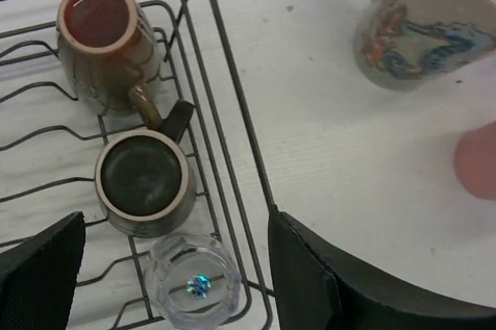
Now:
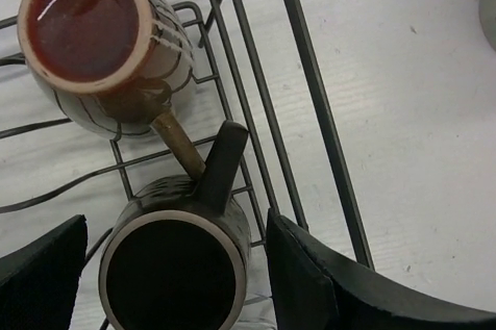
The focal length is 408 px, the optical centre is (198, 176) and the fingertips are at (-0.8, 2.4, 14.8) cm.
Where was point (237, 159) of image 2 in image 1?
[186, 117]
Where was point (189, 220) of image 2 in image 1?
[155, 136]
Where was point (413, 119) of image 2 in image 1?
[311, 117]
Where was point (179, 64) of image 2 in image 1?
[152, 57]
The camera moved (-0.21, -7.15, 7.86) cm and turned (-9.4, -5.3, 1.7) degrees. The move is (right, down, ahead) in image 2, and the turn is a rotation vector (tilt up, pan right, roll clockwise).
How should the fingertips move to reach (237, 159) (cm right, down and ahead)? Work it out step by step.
In image 1: (186, 117)
Lens distortion: small
With the camera's turn undone = (186, 117) rotated by (9.4, 5.3, -1.7) degrees = (221, 46)
Disparity in y = 46 - 159 = -113 px
Pixels from centre = 46 - 176 = -130 px
Depth = (focal length * move down - pixels from centre * move ahead) / disparity = (408 * (-7.15) - (-130) * 7.86) / (-113) = (-2917.2 - (-1021.8)) / (-113) = -1895.4 / (-113) = 16.8 cm
Right of the camera = (x - centre x) * depth / focal length = (237 - 198) * 16.8 / 408 = 1.6 cm
Down from the camera = (y - centre y) * depth / focal length = (159 - 176) * 16.8 / 408 = -0.7 cm
Offset = (right, down, depth) - fingertips = (1.6, -0.7, 16.8) - (-0.8, 2.4, 14.8) = (2.4, -3.1, 2.0) cm
If I closed now, would that point be between the fingertips? no
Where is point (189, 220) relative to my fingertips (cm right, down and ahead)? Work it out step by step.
In image 1: (155, 136)
Lens distortion: small
With the camera's turn undone = (155, 136) rotated by (9.4, 5.3, -1.7) degrees = (190, 68)
Disparity in y = 68 - 220 = -152 px
Pixels from centre = 68 - 176 = -108 px
Depth = (focal length * move down - pixels from centre * move ahead) / disparity = (408 * (-7.15) - (-108) * 7.86) / (-152) = (-2917.2 - (-848.88)) / (-152) = -2068.32 / (-152) = 13.6 cm
Right of the camera = (x - centre x) * depth / focal length = (189 - 198) * 13.6 / 408 = -0.3 cm
Down from the camera = (y - centre y) * depth / focal length = (220 - 176) * 13.6 / 408 = 1.5 cm
Offset = (right, down, depth) - fingertips = (-0.3, 1.5, 13.6) - (-0.8, 2.4, 14.8) = (0.5, -0.9, -1.2) cm
If I closed now, would that point be between the fingertips? maybe
